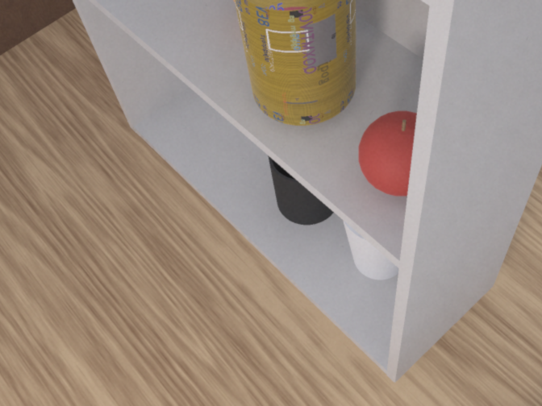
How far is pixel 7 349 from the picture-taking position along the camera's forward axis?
79.2 centimetres

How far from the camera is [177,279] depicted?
81.5 centimetres

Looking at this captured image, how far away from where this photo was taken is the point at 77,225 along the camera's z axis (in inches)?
34.22

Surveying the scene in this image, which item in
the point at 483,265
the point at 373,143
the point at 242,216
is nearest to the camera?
the point at 373,143

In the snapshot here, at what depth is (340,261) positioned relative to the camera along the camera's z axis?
79.1cm

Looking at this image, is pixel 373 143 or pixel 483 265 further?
pixel 483 265

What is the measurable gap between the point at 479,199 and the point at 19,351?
551 millimetres

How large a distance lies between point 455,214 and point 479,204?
1.48 inches

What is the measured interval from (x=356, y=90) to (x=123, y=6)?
0.252 m

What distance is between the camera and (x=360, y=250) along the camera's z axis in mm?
714

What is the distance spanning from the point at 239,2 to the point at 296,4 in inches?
1.77

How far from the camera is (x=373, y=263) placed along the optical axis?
0.728m

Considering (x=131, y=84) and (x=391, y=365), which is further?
(x=131, y=84)

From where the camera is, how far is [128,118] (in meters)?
0.916

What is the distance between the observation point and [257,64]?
0.525 meters

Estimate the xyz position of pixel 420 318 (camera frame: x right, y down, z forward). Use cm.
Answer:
(13.3, 10.3, 61.4)

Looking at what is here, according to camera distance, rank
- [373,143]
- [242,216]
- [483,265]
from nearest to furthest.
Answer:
[373,143] < [483,265] < [242,216]

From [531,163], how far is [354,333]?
0.291 metres

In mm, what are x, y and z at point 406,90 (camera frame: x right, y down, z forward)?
(115, -95, 584)

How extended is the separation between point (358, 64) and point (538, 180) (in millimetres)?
348

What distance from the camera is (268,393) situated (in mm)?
733

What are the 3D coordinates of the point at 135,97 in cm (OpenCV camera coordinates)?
(-17.5, -13.6, 89.4)
